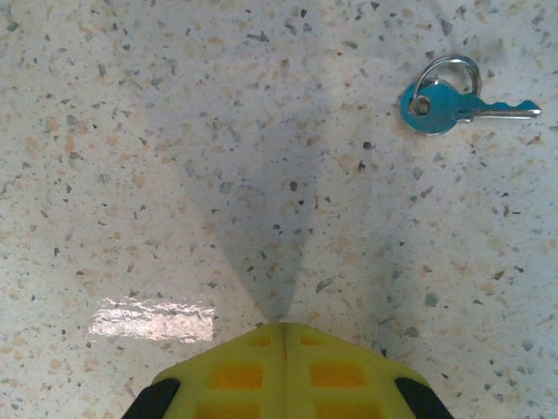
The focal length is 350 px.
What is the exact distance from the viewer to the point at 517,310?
90 millimetres

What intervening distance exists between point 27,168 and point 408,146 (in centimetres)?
10.3

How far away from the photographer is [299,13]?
0.084 meters

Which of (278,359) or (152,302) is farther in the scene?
(152,302)

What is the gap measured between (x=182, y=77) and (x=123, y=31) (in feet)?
0.063

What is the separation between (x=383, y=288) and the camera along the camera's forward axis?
3.63 inches

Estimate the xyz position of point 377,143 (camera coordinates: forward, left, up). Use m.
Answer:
(0.087, -0.025, 0.017)

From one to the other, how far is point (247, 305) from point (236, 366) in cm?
2.5

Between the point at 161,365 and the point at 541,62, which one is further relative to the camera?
the point at 161,365

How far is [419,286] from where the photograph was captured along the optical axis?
0.300 ft

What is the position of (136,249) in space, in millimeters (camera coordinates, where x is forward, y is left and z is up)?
(97, 40, -11)

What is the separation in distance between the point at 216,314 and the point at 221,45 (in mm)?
72

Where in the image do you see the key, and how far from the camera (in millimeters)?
(439, 104), 82 millimeters

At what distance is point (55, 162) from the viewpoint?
96 mm

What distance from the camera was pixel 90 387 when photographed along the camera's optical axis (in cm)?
10.5

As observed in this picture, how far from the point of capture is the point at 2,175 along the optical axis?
3.85 inches

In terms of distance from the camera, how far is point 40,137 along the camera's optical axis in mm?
95
